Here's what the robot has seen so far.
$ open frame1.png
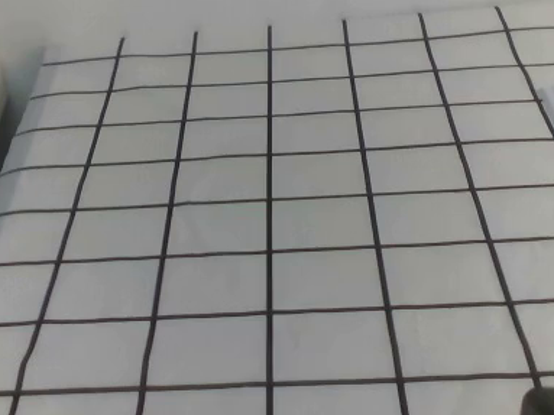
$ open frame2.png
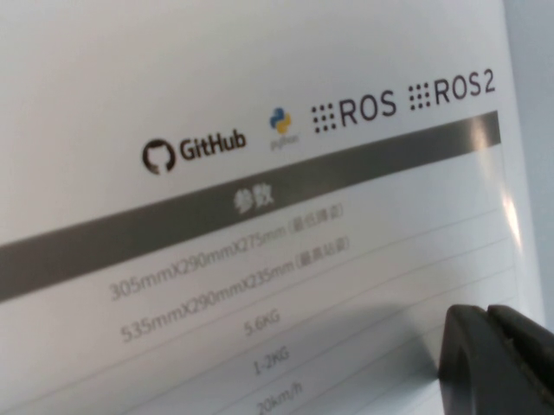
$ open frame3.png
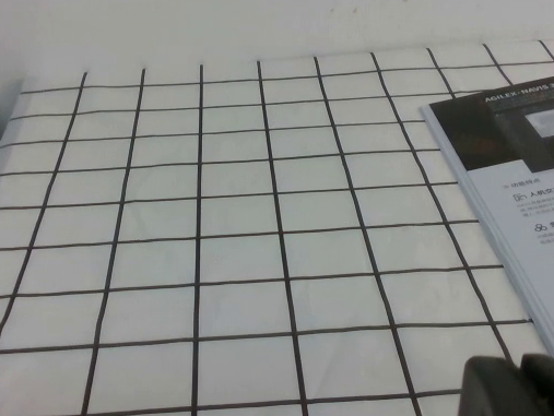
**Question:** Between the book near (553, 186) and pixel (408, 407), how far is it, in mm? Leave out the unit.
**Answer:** 177

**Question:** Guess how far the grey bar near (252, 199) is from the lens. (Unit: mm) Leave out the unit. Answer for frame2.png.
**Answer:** 100

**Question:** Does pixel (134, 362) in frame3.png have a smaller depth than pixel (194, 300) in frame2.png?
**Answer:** no

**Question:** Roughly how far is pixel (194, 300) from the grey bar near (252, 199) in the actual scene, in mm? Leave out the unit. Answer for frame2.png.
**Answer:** 22

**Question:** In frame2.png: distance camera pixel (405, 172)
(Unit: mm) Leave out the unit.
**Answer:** 120

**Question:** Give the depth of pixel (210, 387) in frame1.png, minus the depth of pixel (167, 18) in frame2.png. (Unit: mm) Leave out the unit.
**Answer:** 214

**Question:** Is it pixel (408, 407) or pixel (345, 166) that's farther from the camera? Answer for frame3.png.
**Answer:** pixel (345, 166)

